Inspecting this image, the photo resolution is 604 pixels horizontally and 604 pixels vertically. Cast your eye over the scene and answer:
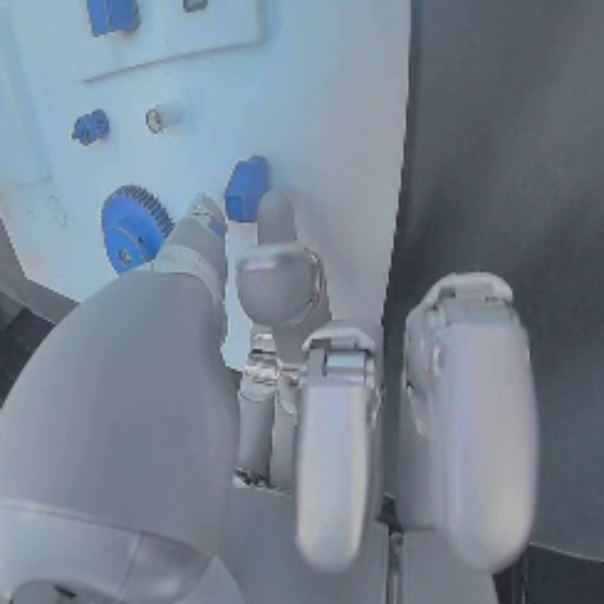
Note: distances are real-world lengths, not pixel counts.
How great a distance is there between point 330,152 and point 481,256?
0.072m

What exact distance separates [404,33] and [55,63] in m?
0.183

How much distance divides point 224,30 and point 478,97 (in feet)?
0.310

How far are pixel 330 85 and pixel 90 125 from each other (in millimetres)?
125

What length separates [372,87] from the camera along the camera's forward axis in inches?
4.42

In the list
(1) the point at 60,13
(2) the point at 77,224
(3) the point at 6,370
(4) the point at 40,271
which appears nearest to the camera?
(1) the point at 60,13

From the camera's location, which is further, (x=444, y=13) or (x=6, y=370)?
(x=6, y=370)

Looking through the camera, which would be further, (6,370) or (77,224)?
(6,370)

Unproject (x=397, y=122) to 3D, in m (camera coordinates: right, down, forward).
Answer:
(0.037, -0.051, 0.116)

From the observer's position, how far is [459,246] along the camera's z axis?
0.138 meters

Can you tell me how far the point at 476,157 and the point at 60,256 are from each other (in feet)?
0.988

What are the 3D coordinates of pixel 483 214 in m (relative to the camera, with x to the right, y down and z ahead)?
(0.074, -0.027, 0.128)

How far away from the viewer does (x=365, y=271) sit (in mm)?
152

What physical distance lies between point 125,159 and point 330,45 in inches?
4.78

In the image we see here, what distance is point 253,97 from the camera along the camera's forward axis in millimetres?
126

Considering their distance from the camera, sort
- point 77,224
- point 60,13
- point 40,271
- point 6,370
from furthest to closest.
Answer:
point 6,370, point 40,271, point 77,224, point 60,13

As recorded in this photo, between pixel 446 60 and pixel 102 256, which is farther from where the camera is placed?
pixel 102 256

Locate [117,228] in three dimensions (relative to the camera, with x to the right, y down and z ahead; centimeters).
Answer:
(-10.2, -3.3, 16.6)

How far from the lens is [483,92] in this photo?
0.105m

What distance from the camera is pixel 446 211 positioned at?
0.132 m

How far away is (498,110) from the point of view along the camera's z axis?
106mm

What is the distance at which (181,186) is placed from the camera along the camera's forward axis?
0.159m

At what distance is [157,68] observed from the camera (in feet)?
0.418
